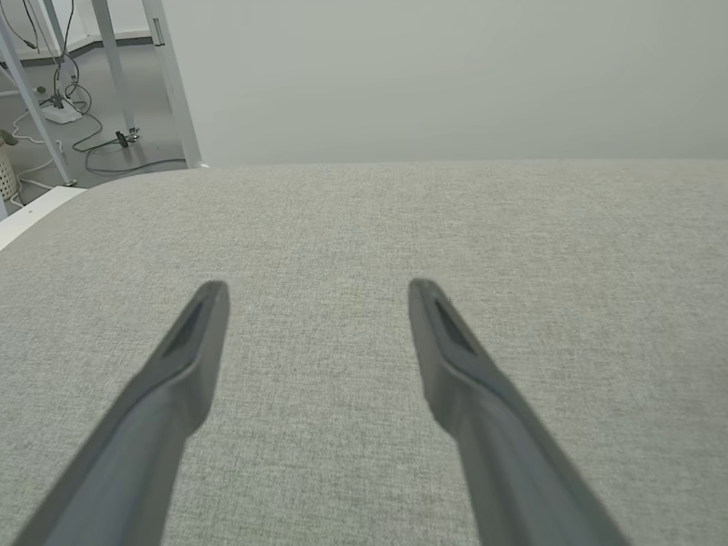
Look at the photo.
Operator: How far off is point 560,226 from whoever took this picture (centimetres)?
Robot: 30.4
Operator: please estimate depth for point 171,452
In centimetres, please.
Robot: 7.0
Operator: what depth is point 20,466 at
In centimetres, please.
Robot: 18.4
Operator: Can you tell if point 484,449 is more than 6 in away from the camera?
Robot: nope
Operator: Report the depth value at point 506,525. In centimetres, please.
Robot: 6.6
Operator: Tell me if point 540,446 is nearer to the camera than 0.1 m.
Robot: yep
